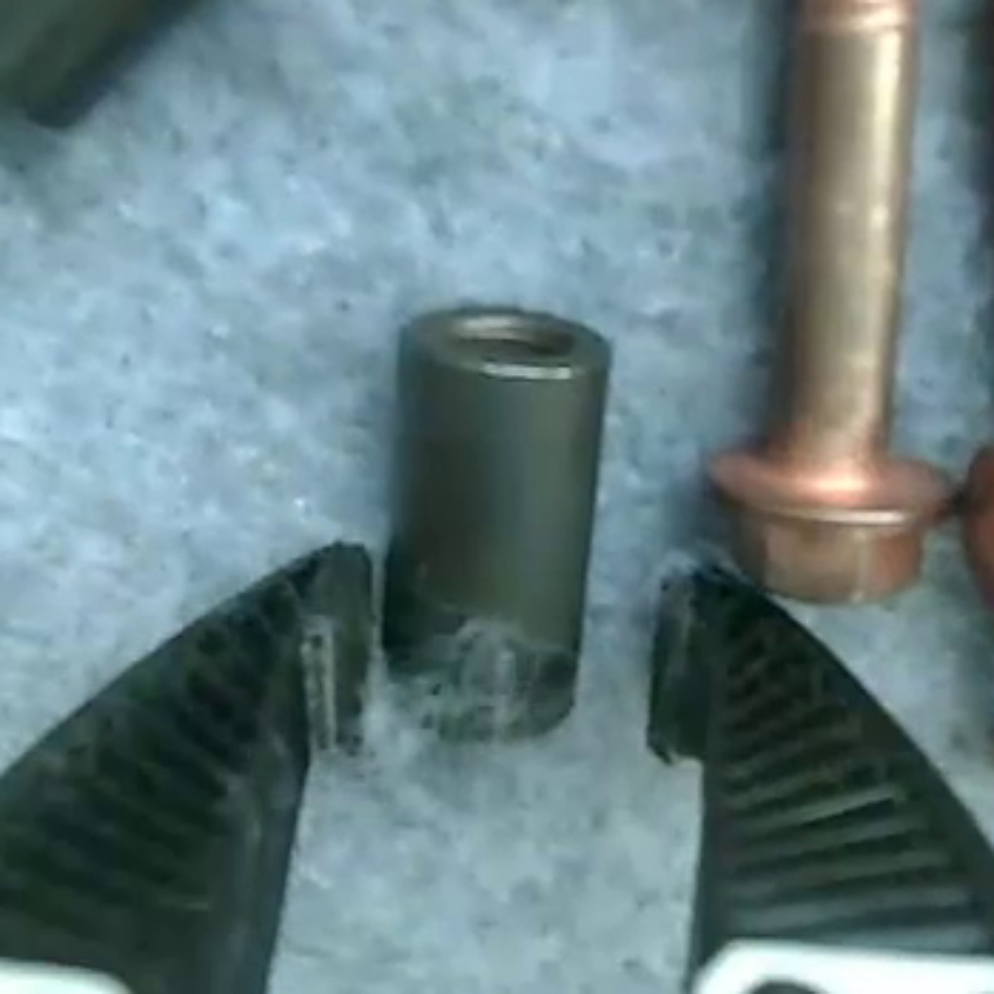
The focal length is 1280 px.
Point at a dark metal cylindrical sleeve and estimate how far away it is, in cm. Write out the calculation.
Pixel: (499, 428)
Endpoints: (481, 737), (508, 311)
Size in the image = sqrt((508 - 481)^2 + (737 - 311)^2) = 427 px
Real size ≈ 3.9 cm
Distance from the camera = focal length * real size / size in the image = 1280 * 3.9 / 427 = 11.7 cm
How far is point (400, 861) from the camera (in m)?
0.130
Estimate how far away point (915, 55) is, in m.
0.108
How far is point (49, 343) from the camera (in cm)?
12.2
